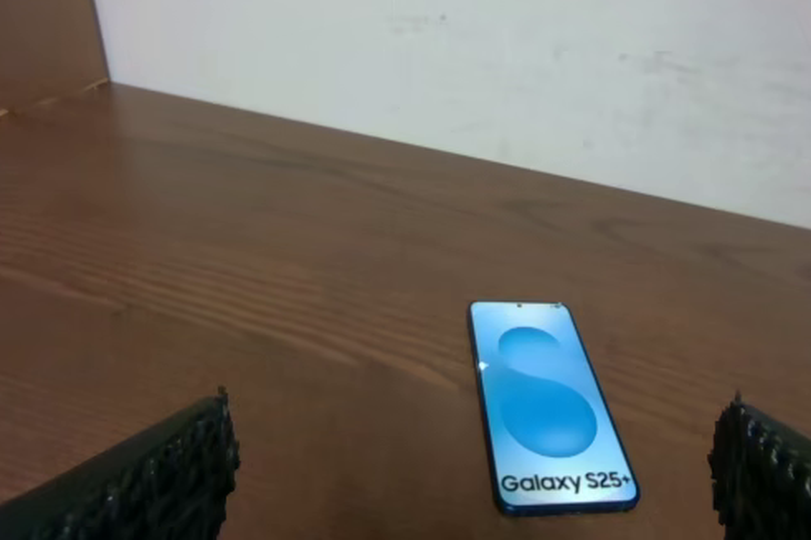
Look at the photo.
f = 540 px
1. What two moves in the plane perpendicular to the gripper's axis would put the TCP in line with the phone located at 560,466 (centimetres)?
4.1 centimetres right, 15.2 centimetres down
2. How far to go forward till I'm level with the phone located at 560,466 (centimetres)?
roughly 12.7 centimetres
